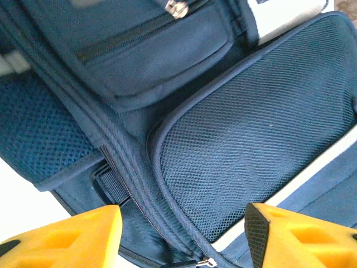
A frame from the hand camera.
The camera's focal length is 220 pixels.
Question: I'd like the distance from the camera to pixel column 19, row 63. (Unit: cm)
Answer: 13.0 cm.

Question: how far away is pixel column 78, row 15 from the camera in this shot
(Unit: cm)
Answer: 13.1 cm.

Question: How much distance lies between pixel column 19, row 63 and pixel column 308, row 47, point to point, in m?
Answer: 0.215 m.

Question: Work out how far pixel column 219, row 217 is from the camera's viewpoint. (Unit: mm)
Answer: 160 mm.

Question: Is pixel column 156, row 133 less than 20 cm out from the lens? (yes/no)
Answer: Yes.

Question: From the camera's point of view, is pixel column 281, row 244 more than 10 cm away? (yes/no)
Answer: No.

